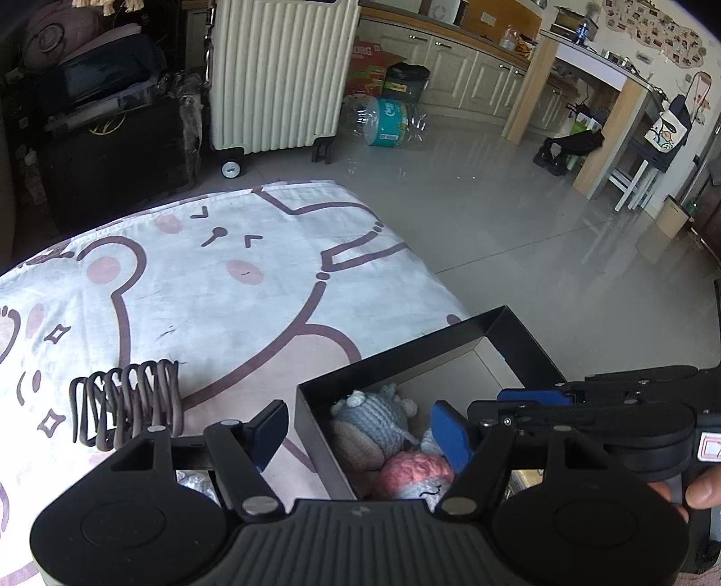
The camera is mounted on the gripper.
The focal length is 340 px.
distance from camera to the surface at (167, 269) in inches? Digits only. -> 12.6
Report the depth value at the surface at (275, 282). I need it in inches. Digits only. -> 13.2
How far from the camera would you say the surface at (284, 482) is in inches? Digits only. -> 8.7
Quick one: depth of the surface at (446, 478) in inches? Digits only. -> 7.7
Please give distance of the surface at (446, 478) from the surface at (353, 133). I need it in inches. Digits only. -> 44.5
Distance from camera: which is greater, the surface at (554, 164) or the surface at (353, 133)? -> surface at (554, 164)
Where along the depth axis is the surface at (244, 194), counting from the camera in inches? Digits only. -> 16.0
